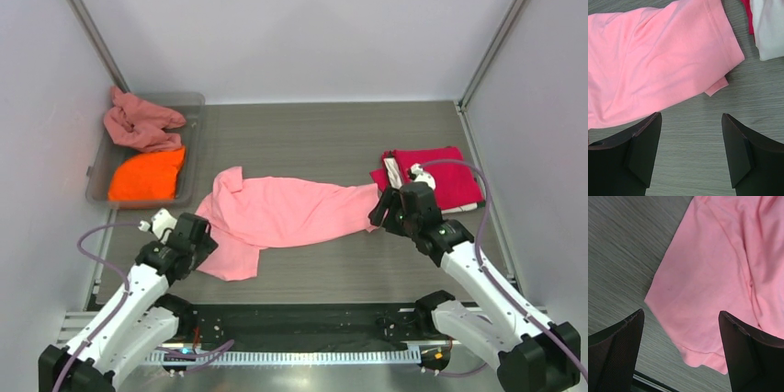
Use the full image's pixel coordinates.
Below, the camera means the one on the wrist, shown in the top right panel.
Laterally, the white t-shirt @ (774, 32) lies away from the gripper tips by 8.4 centimeters to the right.
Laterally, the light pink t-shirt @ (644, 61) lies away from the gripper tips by 8.1 centimeters to the left.
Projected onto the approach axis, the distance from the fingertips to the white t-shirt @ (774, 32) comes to 7.1 centimeters.
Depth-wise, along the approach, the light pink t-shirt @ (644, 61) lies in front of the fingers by 13.8 centimeters.
